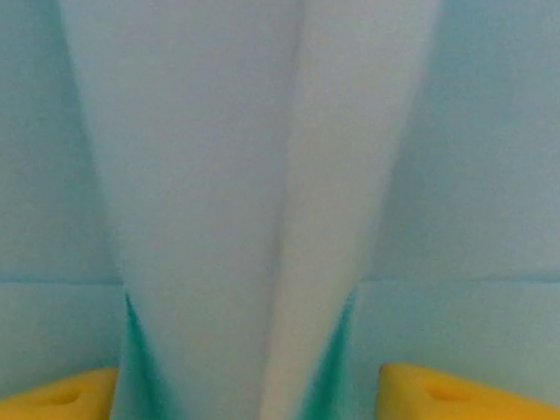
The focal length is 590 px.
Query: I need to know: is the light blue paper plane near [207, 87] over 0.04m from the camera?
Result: yes
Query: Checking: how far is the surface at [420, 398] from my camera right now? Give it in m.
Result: ~0.079m
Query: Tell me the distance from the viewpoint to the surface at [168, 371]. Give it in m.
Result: ~0.096m
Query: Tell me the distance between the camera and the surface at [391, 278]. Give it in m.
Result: ~0.098m
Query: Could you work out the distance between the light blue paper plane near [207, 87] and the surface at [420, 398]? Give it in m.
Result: ~0.050m
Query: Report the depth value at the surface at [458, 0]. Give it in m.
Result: ~0.085m
